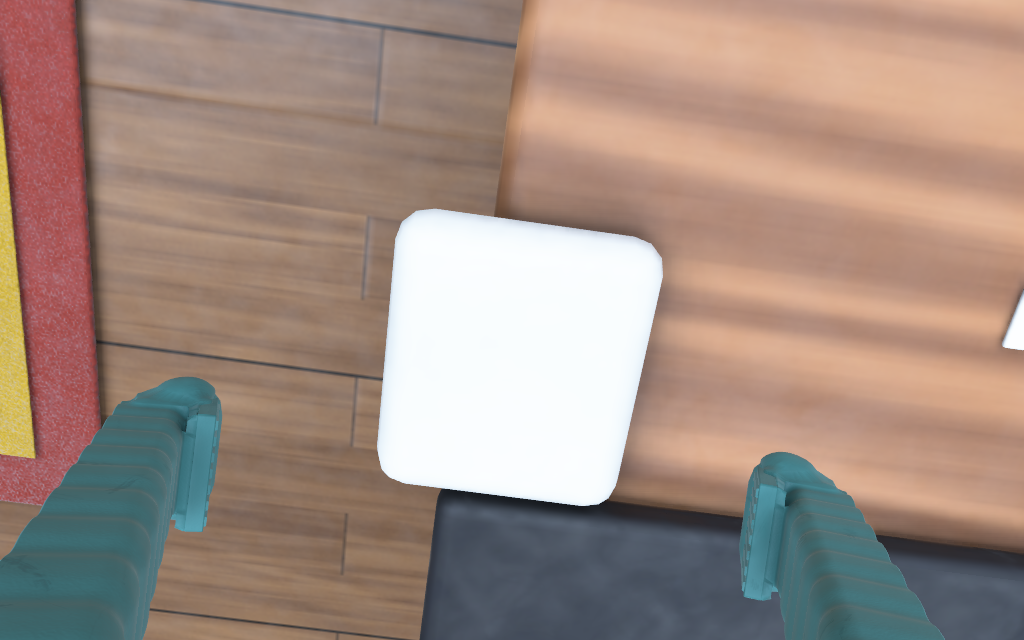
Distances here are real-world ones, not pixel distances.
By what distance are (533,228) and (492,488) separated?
13.8 centimetres

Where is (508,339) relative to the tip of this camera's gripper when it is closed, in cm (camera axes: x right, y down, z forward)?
(0.9, -4.9, 8.5)

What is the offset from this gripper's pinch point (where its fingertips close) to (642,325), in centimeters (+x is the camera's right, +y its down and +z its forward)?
(7.3, -5.6, 8.5)

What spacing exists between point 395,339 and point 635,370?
118 mm

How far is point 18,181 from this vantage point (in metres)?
1.126

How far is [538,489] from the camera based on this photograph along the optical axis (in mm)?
415

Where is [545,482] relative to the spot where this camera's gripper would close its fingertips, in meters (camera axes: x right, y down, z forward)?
(0.028, 0.025, 0.115)

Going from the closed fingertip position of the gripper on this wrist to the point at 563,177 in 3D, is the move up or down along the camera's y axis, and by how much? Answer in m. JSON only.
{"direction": "up", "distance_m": 0.128}

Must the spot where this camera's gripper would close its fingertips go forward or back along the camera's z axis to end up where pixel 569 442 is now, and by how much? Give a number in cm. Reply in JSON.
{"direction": "forward", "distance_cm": 10.6}

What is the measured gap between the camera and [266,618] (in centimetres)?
143.9

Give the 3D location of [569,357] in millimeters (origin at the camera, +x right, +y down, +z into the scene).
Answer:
(28, 18, 385)

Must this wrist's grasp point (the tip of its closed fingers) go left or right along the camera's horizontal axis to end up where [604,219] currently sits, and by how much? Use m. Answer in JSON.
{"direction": "right", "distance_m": 0.056}

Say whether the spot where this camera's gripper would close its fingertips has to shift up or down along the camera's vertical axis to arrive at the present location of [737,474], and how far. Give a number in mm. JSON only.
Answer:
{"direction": "down", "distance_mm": 28}

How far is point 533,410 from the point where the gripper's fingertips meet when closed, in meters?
0.102

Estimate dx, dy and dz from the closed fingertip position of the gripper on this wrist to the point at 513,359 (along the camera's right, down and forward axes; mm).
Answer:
(11, -39, 89)

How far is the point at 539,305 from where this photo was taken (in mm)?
376

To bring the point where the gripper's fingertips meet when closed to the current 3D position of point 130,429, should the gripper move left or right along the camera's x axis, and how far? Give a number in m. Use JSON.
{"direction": "left", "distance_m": 0.100}

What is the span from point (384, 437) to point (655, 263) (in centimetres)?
16.3

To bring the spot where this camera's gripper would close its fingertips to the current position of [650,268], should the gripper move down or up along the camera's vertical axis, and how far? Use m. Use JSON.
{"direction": "up", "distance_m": 0.082}

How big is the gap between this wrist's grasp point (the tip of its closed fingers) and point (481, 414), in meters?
0.101
